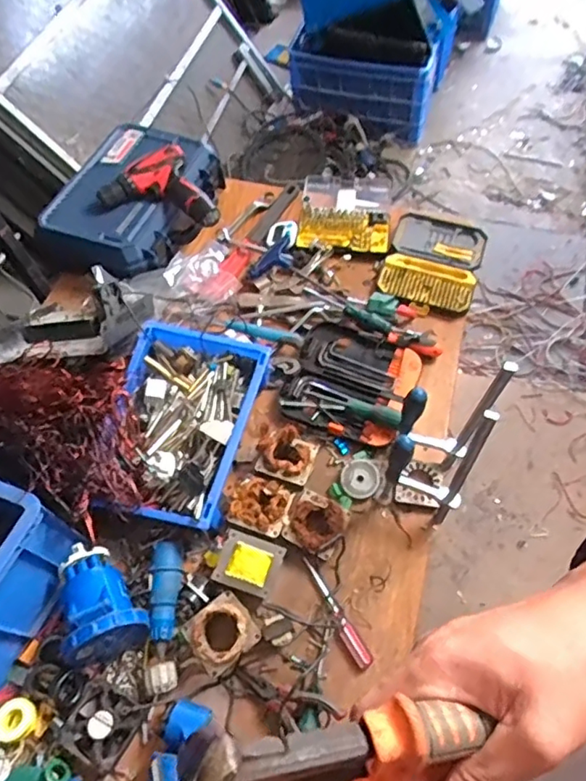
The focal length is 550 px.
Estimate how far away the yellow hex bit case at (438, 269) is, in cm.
113.0
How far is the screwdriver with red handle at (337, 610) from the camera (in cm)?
79.4
